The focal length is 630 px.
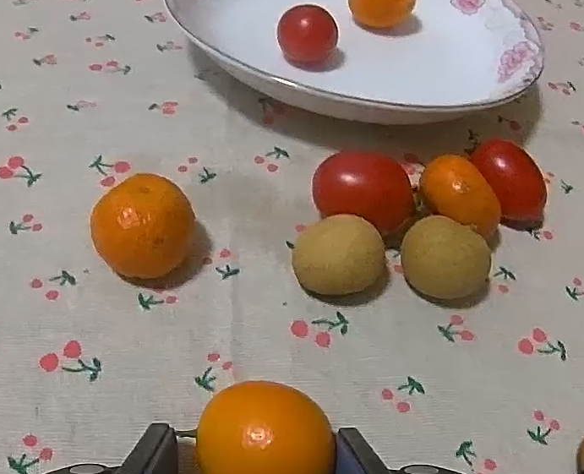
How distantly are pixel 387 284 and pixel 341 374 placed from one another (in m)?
0.042

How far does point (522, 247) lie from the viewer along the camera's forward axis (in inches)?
9.68

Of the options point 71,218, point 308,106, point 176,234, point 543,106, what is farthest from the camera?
point 543,106

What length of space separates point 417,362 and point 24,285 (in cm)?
13.5

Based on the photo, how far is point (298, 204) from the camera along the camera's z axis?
243 millimetres

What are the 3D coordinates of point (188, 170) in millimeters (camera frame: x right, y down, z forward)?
(-41, -27, 247)

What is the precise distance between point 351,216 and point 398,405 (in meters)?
0.064

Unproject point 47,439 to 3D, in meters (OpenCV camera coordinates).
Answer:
(-0.071, 0.058, 0.167)

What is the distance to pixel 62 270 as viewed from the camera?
0.207 m

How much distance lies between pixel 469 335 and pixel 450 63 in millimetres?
163

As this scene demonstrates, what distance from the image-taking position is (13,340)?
0.186 metres

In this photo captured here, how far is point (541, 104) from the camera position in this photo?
0.318m

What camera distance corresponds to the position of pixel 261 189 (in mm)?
245

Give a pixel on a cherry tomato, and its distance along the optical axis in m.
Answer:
(308, 33), 0.281 m

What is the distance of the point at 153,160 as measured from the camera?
0.248 meters

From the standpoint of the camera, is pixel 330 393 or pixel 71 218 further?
pixel 71 218

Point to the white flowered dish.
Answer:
[439, 90]

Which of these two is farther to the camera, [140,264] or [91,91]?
[91,91]

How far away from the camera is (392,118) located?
24.9 centimetres
